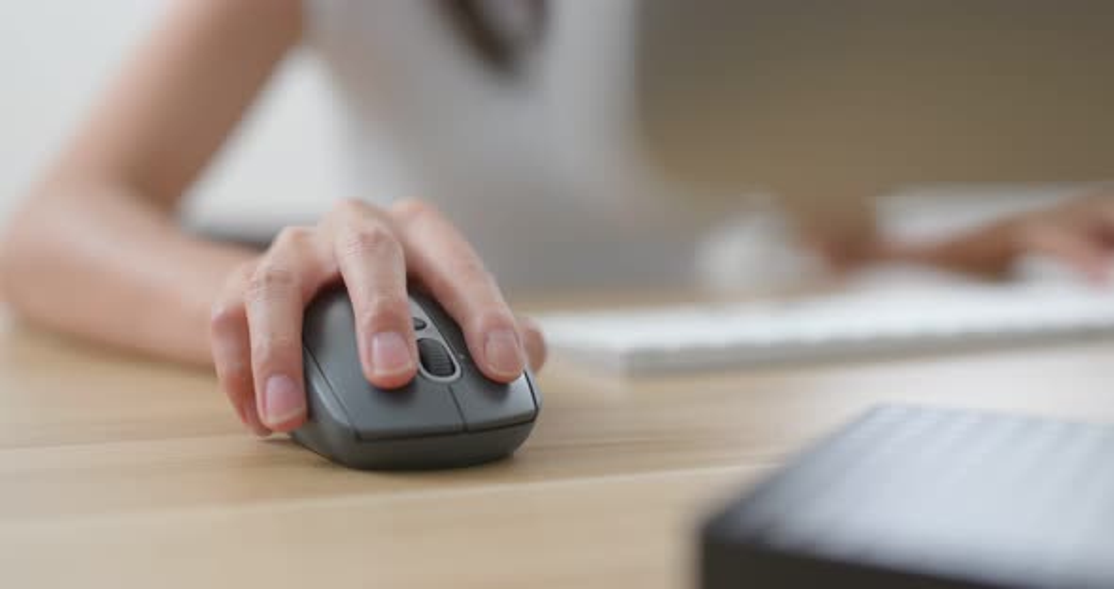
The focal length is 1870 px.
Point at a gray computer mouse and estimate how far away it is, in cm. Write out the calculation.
Location: (412, 408)
Edges: (306, 370), (531, 429)
Size in pixels = √((531 - 306)² + (429 - 370)²) = 233 px
True size ≈ 6.4 cm
Distance from the camera = focal length × true size / size in pixels = 1870 × 6.4 / 233 = 51.4 cm
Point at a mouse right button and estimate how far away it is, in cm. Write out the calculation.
Location: (495, 403)
Edges: (457, 403), (535, 404)
Size in pixels = √((535 - 457)² + (404 - 403)²) = 78 px
True size ≈ 2.1 cm
Distance from the camera = focal length × true size / size in pixels = 1870 × 2.1 / 78 = 50.3 cm
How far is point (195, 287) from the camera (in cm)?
70.4
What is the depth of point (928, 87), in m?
0.483
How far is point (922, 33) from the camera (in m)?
0.477
